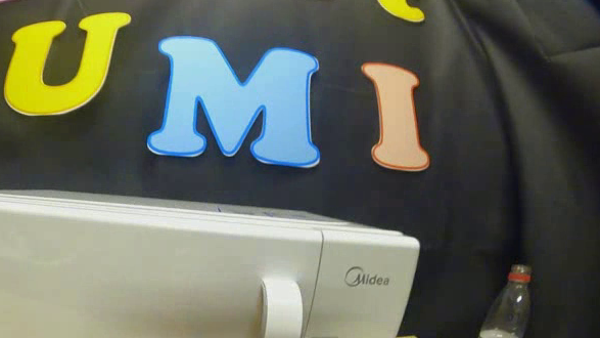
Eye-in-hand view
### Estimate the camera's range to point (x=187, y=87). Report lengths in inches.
It's about 24.8 in away.

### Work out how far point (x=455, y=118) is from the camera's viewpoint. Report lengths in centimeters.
Its depth is about 80.3 cm.

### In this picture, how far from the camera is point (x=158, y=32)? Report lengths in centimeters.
I'd estimate 64.8 cm.

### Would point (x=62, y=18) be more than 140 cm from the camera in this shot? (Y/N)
N.

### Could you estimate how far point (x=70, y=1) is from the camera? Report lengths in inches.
Maybe 24.4 in.

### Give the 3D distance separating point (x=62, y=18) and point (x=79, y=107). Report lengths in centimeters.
I get 31.8 cm.

